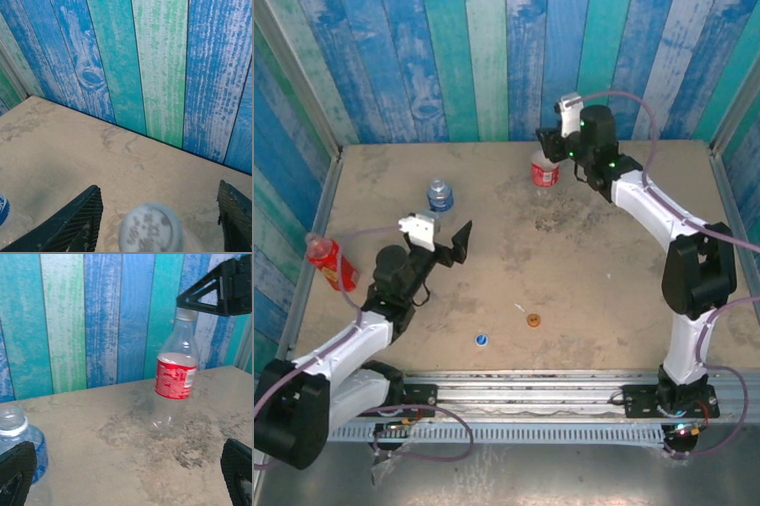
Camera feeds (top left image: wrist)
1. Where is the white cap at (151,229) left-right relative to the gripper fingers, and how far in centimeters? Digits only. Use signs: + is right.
-0.4
